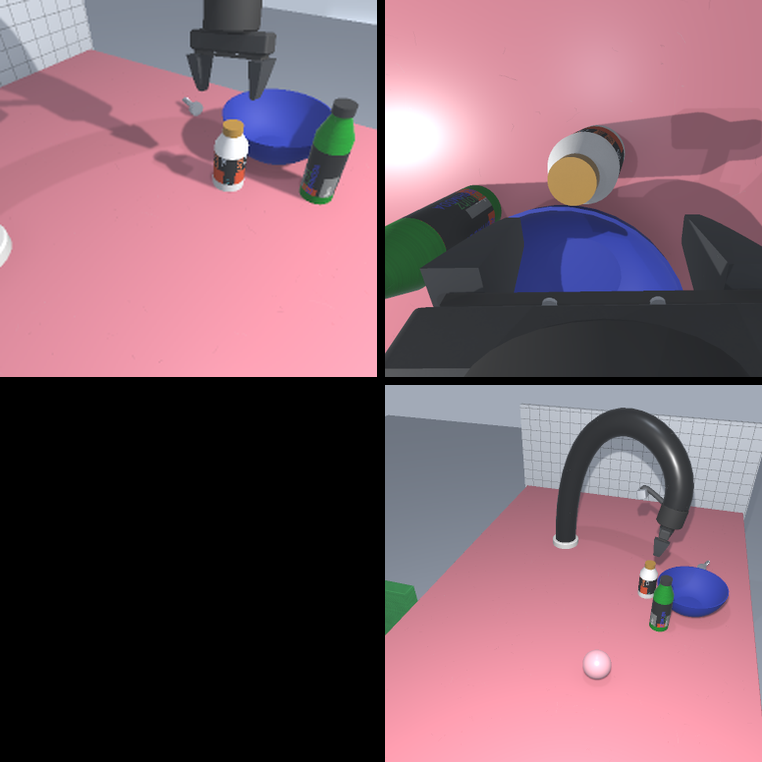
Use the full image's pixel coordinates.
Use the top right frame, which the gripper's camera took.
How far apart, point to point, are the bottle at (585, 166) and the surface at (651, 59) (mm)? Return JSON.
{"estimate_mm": 135}

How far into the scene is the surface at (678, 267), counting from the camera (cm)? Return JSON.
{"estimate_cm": 30.1}

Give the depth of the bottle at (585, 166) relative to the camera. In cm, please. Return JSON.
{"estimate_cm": 18.1}

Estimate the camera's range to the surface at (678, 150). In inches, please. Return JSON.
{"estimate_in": 10.7}

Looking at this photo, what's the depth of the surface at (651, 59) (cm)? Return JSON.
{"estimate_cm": 25.6}

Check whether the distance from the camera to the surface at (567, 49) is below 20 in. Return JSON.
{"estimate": true}

